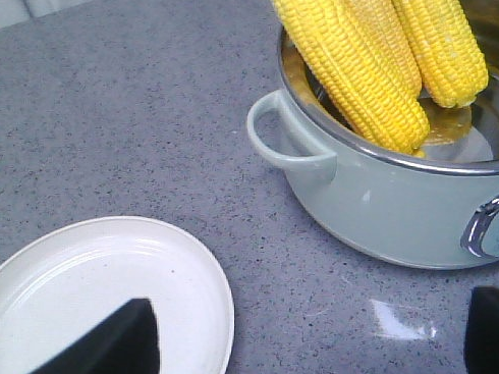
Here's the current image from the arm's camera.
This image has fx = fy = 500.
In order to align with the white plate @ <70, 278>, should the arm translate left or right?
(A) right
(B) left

B

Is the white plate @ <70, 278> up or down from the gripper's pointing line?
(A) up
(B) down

B

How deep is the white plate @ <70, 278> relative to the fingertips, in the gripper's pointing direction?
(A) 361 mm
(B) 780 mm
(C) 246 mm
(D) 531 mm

C

